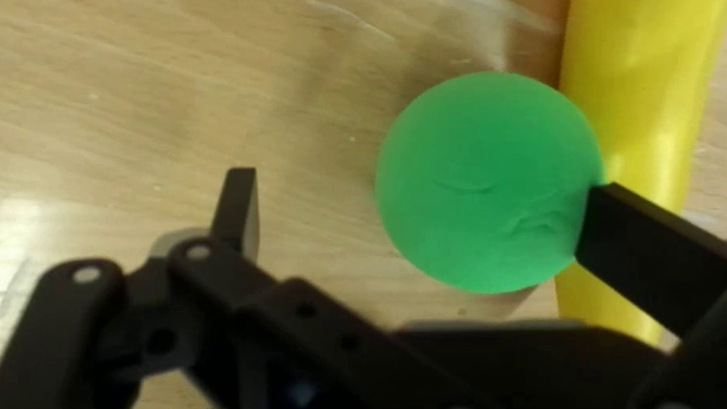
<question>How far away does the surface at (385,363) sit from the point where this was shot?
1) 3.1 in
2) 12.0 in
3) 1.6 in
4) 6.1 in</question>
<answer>1</answer>
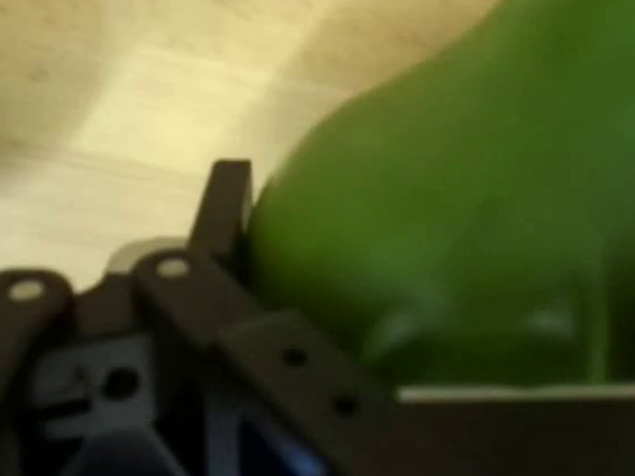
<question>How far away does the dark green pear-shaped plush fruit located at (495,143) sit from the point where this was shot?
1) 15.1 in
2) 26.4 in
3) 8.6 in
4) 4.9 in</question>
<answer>4</answer>
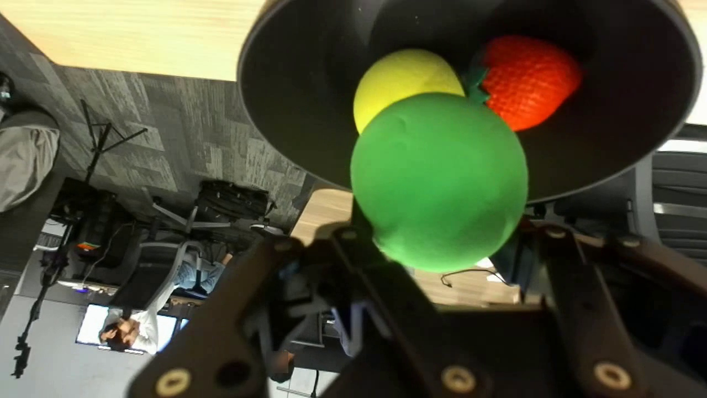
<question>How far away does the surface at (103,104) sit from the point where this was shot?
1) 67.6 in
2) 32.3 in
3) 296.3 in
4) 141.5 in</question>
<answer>1</answer>
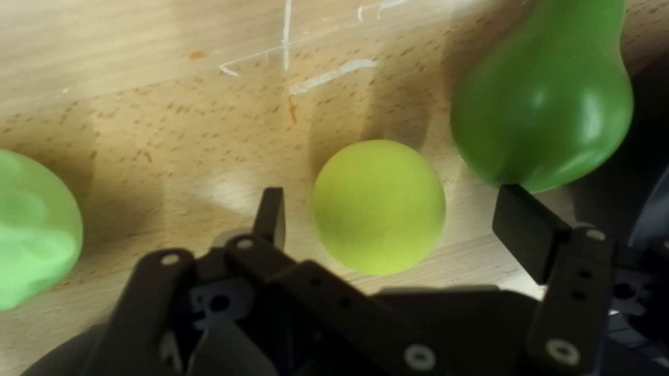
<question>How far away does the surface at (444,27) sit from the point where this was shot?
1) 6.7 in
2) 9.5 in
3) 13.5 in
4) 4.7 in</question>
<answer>1</answer>
